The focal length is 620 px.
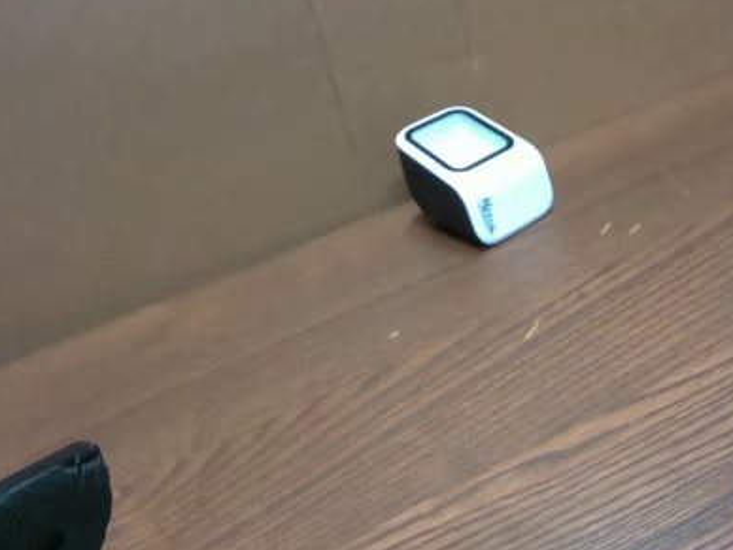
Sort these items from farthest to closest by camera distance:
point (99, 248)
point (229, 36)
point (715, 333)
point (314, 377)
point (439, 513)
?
point (99, 248) → point (229, 36) → point (314, 377) → point (715, 333) → point (439, 513)

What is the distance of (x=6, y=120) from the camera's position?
54.8 cm

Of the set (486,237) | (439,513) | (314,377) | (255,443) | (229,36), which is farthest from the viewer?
(229,36)

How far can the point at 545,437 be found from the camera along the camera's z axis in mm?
321

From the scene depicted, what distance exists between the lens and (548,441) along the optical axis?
318mm

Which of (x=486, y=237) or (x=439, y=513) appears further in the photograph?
(x=486, y=237)

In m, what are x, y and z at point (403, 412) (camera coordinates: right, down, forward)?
(0.023, 0.083, 0.373)

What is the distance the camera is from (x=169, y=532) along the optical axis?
35.3cm

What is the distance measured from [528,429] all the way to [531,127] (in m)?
0.430

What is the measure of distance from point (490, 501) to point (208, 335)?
0.314 meters

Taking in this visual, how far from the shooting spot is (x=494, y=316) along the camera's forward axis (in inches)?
16.85

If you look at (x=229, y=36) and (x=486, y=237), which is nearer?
(x=486, y=237)

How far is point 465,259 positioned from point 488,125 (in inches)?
5.18

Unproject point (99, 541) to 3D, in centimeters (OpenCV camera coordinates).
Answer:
(-3.8, 3.8, 9.3)

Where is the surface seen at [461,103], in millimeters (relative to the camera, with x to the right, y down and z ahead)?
(102, -181, 637)

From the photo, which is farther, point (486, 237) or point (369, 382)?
point (486, 237)

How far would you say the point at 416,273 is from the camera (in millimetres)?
516

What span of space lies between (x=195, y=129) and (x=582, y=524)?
47.7 cm

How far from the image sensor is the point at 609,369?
348 millimetres

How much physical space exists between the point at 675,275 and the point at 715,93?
37.2 cm

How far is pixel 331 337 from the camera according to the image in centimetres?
47.3

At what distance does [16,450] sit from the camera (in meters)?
0.475

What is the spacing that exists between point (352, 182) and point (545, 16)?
0.267 metres
